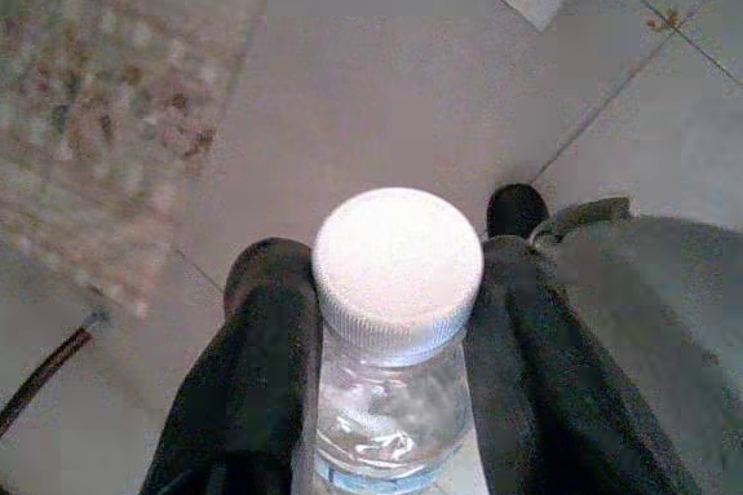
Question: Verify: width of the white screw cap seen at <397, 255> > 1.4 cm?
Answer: Yes.

